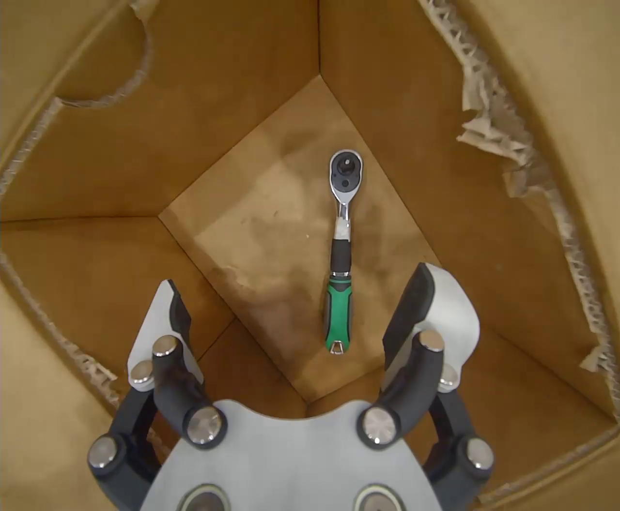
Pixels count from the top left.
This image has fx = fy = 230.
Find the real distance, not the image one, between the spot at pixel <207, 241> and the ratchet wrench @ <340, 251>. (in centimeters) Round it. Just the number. 14
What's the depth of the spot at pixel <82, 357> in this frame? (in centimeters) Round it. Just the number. 12
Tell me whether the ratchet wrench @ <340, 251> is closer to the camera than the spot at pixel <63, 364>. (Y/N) N
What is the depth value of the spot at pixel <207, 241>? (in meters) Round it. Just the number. 0.25
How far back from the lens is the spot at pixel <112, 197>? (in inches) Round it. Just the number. 7
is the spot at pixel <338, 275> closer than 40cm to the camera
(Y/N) Y
